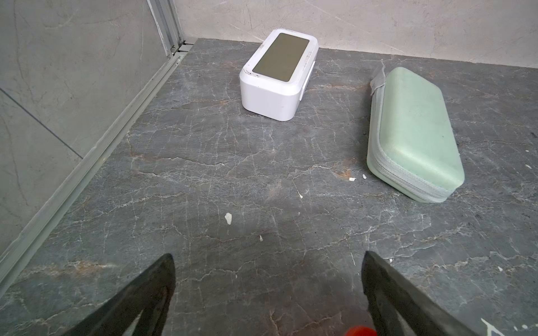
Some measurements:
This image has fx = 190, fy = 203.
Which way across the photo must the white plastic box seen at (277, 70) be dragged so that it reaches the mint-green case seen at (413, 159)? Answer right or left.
Right.
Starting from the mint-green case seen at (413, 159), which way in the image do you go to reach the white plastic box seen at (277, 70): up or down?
Up.
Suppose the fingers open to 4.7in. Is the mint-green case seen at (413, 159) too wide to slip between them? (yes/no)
No.
